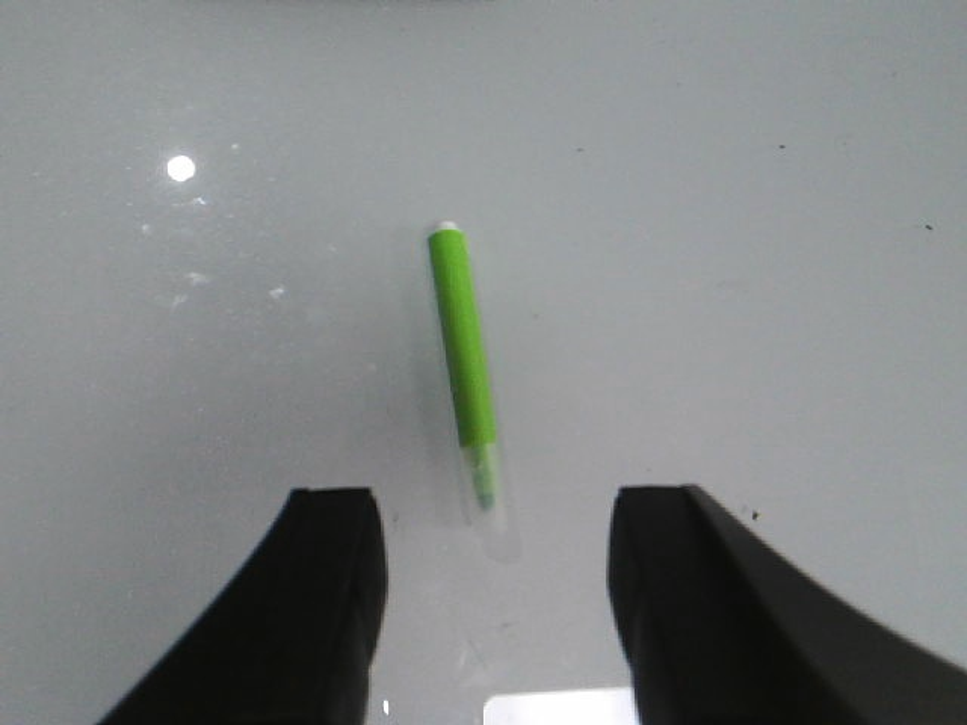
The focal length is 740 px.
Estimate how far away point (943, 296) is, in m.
0.35
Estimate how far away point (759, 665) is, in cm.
7.6
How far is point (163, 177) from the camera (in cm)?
33.4
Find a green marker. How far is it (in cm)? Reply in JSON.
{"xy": [447, 245], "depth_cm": 33.2}
